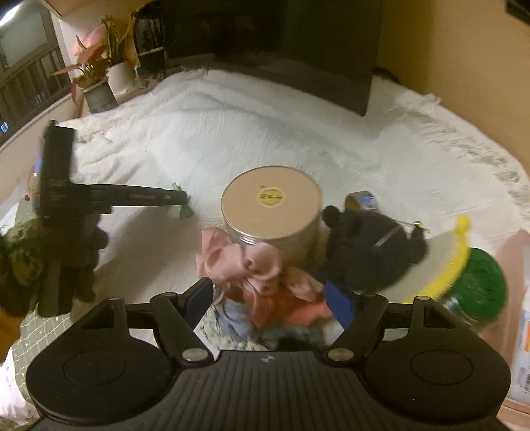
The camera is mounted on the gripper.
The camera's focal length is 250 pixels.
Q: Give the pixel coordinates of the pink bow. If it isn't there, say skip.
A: x=242, y=265
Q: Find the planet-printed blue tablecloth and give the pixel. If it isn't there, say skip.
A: skip
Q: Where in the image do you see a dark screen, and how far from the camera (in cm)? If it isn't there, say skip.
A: x=265, y=43, 33.3 centimeters
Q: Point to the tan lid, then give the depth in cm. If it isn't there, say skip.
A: x=271, y=199, 17.7 centimeters
